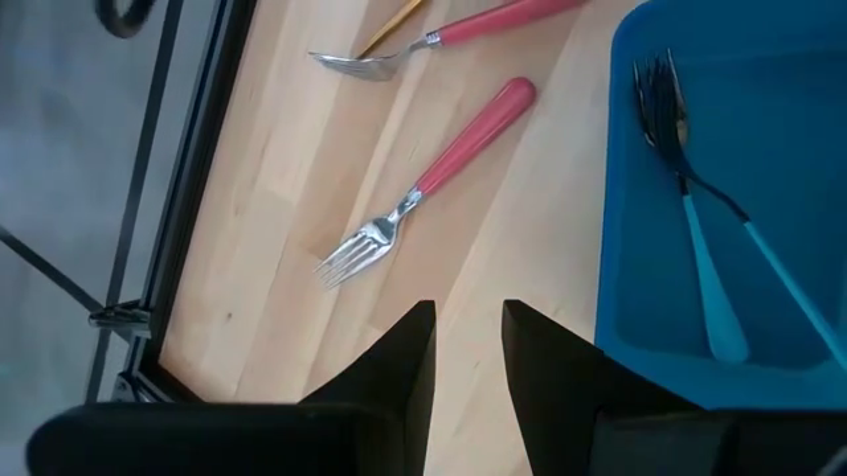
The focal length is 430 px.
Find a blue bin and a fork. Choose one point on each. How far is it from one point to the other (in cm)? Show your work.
Blue bin: at (760, 50), depth ~ 21.7 cm
Fork: at (368, 243), depth ~ 31.9 cm
Difference in the image plane ~ 23.6 cm
Depth difference = 31.9 - 21.7 = 10.2 cm
Total distance = sqrt(difference in the image plane**2 + depth difference**2) = sqrt(23.6**2 + 10.2**2) = 25.7 cm
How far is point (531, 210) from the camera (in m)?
0.274
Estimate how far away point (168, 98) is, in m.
1.537
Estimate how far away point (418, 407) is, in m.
0.068
